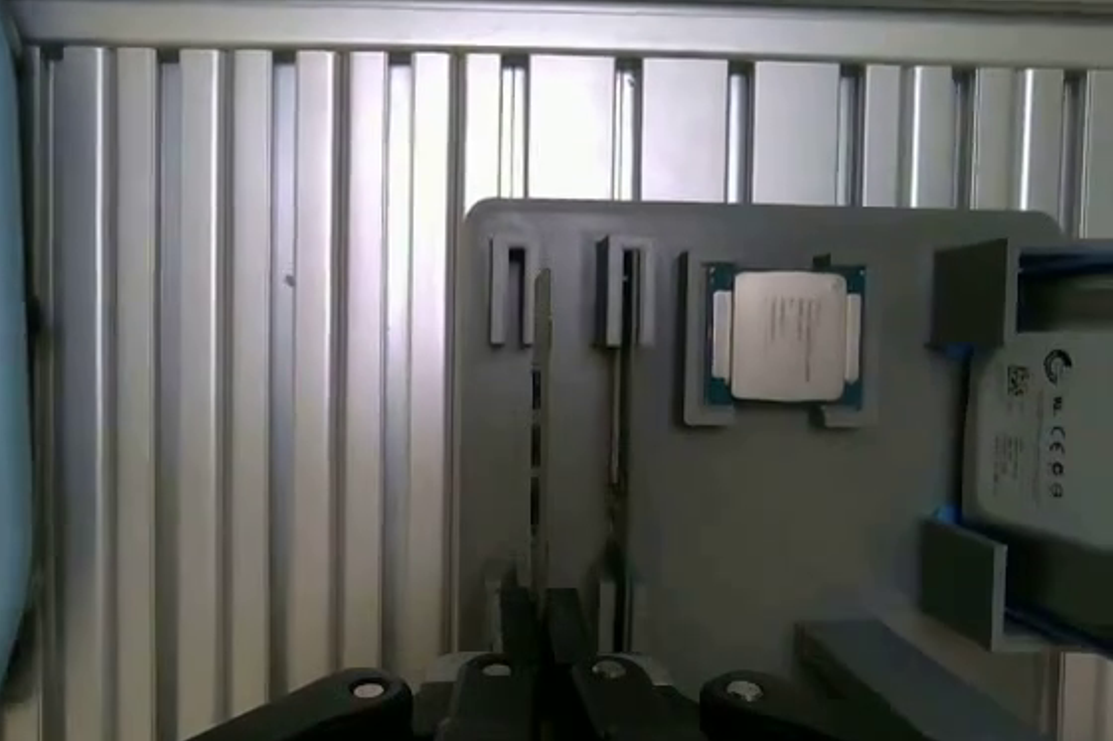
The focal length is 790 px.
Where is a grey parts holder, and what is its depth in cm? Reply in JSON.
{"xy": [766, 523], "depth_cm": 26.9}
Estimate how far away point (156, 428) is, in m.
0.274
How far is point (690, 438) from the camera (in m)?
0.268
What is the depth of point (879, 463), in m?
0.269
